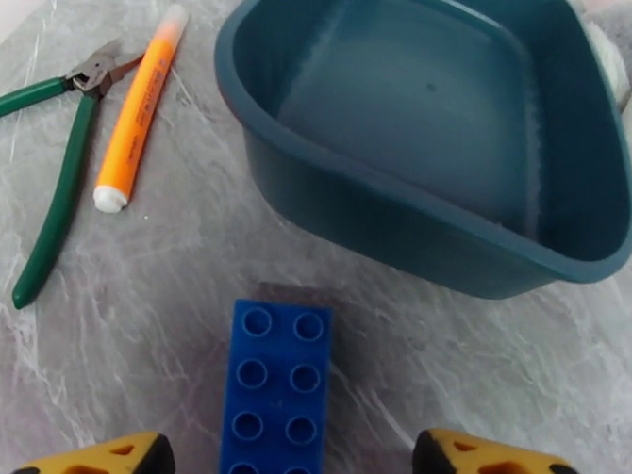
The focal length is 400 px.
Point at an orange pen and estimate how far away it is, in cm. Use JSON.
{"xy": [116, 178], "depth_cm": 14.4}
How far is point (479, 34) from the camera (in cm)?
22.2
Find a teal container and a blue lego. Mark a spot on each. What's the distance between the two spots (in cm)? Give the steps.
Teal container: at (423, 106), depth ≈ 18.6 cm
Blue lego: at (276, 388), depth ≈ 11.5 cm
Gap in the image plane ≈ 13.7 cm
Depth gap = 18.6 - 11.5 = 7.1 cm
Straight-line distance = √(gap in the image plane² + depth gap²) = √(13.7² + 7.1²) = 15.4 cm
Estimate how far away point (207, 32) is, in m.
0.198
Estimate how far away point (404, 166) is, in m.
0.171
